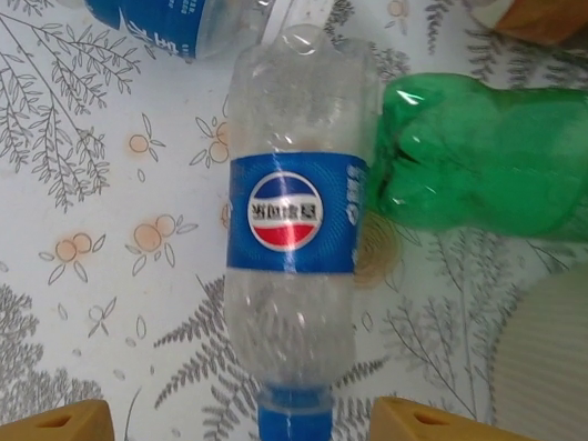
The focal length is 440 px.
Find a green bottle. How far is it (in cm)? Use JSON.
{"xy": [487, 162], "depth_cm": 16.0}
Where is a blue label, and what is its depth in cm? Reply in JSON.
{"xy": [295, 251], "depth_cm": 14.9}
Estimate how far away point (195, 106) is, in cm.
20.2
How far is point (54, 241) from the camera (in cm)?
19.7
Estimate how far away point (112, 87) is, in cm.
19.9
